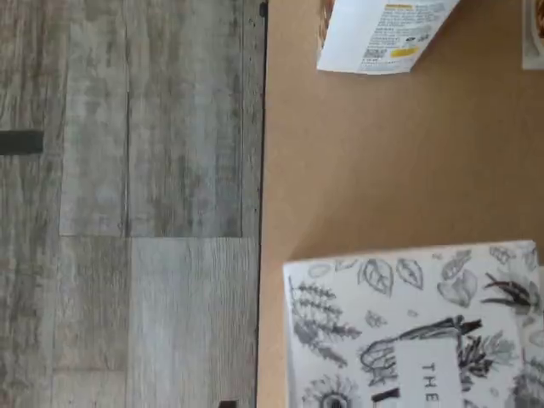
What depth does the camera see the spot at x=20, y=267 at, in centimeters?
38.0 centimeters from the camera.
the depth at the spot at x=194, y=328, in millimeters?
Around 377 millimeters.
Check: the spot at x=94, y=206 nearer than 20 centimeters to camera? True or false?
false
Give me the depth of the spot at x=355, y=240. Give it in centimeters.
It's roughly 31.0 centimeters from the lens.
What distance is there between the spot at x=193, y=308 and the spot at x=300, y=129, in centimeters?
~15.7 centimeters
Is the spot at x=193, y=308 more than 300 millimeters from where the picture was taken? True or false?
true
